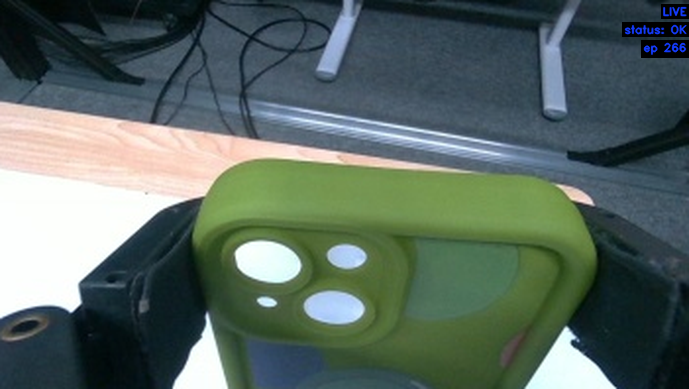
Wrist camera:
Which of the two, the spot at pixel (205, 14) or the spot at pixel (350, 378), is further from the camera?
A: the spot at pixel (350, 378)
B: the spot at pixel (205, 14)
B: the spot at pixel (205, 14)
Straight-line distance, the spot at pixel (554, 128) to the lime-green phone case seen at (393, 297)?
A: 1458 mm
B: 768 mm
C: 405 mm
A: 1458 mm
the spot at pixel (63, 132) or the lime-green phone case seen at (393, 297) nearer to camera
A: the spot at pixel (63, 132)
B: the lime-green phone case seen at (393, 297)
B: the lime-green phone case seen at (393, 297)
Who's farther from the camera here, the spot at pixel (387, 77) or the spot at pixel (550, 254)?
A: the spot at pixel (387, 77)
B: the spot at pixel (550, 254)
A: the spot at pixel (387, 77)
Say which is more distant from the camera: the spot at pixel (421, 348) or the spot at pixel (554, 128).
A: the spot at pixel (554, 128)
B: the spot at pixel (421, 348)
A: the spot at pixel (554, 128)
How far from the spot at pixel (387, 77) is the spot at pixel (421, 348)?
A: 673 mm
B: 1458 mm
B: 1458 mm
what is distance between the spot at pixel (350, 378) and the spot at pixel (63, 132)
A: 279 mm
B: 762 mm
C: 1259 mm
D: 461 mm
D: 461 mm
